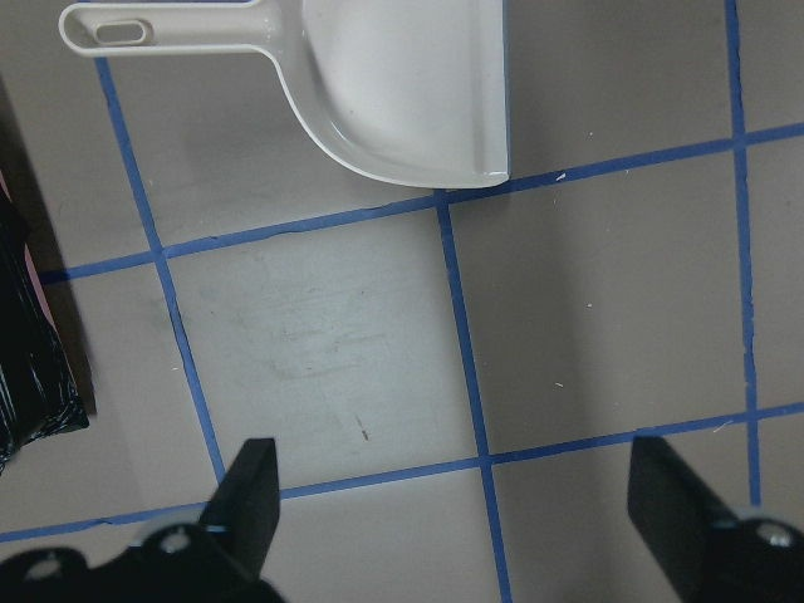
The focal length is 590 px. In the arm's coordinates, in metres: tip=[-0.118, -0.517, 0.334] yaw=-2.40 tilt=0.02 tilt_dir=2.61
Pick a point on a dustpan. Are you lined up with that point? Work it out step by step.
Dustpan: at (395, 82)
Where the gripper would land: (431, 254)
Error right in the picture ≈ -0.028 m
Error up in the picture ≈ 0.134 m
Picture right, in the arm's axes = (cos(yaw), sin(yaw)) = (cos(-2.40), sin(-2.40)) = (-0.737, -0.675)
Picture up, in the arm's axes = (-sin(yaw), cos(yaw)) = (0.675, -0.737)
Move = error right × picture right + error up × picture up = -0.028 × (-0.737, -0.675) + 0.134 × (0.675, -0.737) = (0.111, -0.080) m
Target = tip + move = (-0.118, -0.517) + (0.111, -0.080) = (-0.007, -0.597) m
Distance to move = √(0.111² + (-0.080)²) = 0.137 m
Lined up (within 0.02 m)? 0.137 ≥ 0.02, so no
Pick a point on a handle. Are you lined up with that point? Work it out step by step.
Handle: at (177, 28)
Where the gripper would land: (431, 254)
Error right in the picture ≈ -0.166 m
Error up in the picture ≈ 0.163 m
Picture right, in the arm's axes = (cos(yaw), sin(yaw)) = (cos(-2.40), sin(-2.40)) = (-0.737, -0.675)
Picture up, in the arm's axes = (-sin(yaw), cos(yaw)) = (0.675, -0.737)
Move = error right × picture right + error up × picture up = -0.166 × (-0.737, -0.675) + 0.163 × (0.675, -0.737) = (0.232, -0.008) m
Target = tip + move = (-0.118, -0.517) + (0.232, -0.008) = (0.114, -0.525) m
Distance to move = √(0.232² + (-0.008)²) = 0.232 m
Lined up (within 0.02 m)? 0.232 ≥ 0.02, so no
